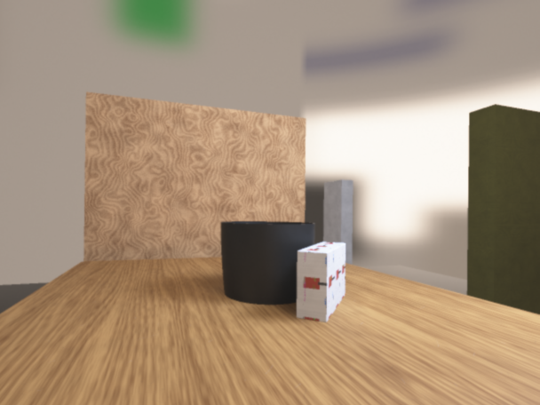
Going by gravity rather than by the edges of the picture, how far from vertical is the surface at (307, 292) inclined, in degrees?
0
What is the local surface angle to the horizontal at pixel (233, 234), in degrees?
89
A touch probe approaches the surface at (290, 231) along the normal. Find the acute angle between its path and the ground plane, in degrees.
1
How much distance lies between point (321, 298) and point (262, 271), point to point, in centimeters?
10
